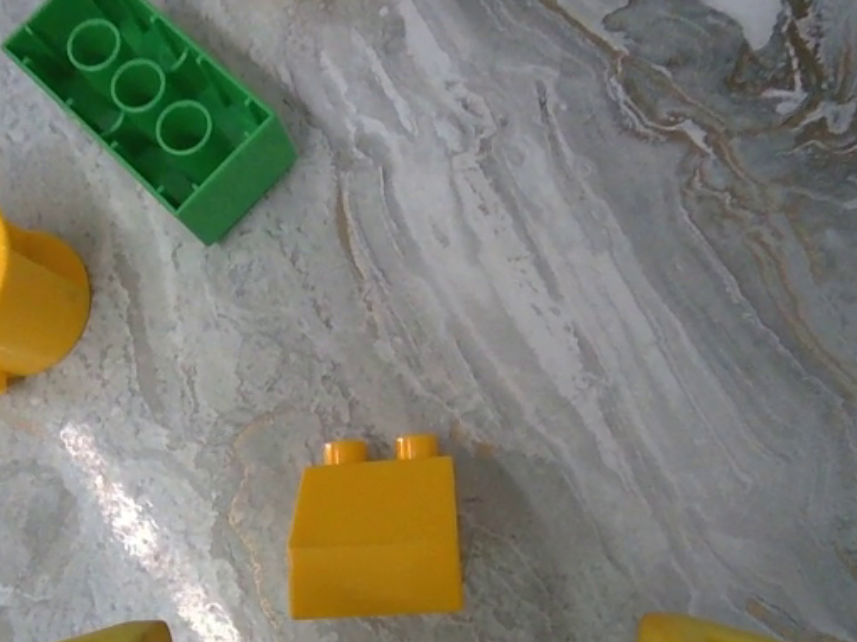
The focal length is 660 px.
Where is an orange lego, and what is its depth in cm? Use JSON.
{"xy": [374, 536], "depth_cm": 12.1}
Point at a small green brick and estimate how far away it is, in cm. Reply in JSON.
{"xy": [184, 127], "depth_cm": 15.1}
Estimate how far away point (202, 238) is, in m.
0.155
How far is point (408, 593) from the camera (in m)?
0.118
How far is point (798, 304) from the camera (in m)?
0.148
